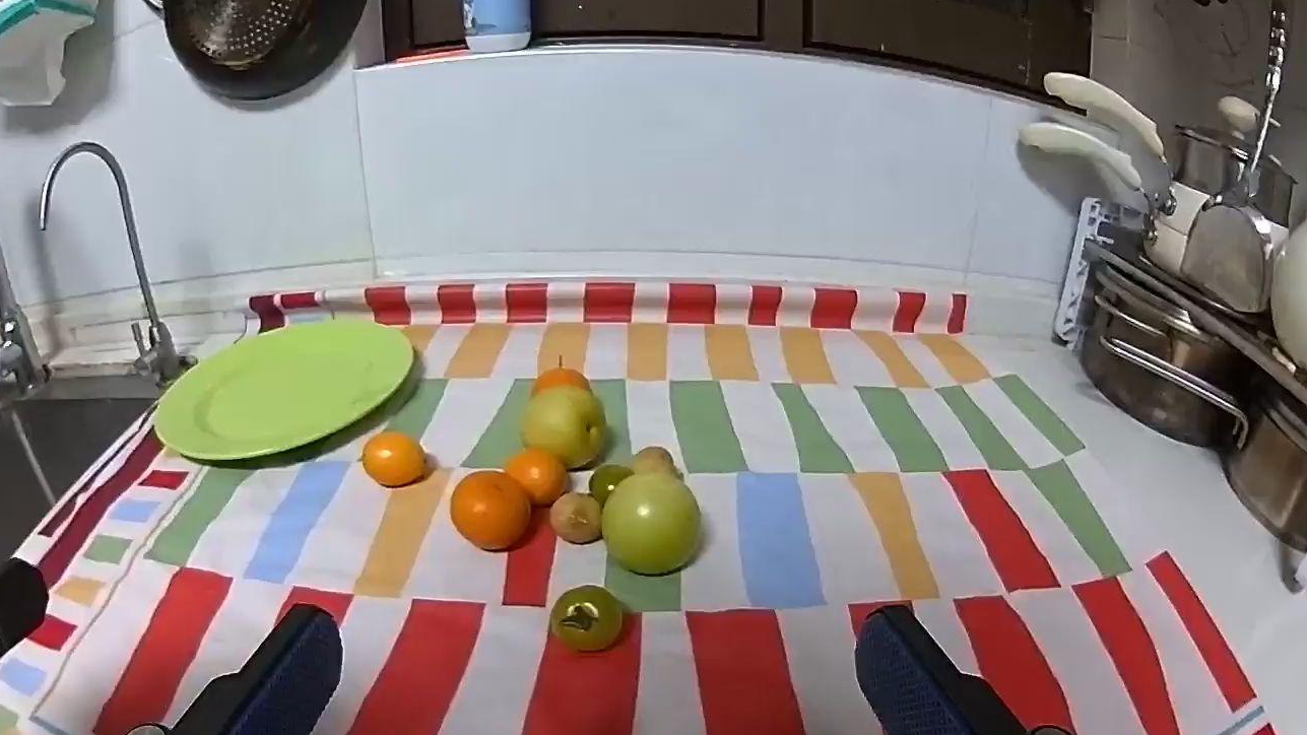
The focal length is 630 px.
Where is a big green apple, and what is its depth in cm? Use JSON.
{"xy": [649, 518], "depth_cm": 28.5}
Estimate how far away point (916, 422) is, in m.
0.412
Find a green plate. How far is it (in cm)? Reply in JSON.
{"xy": [282, 389], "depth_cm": 45.8}
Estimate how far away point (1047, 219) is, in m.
0.499
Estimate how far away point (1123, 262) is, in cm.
41.2
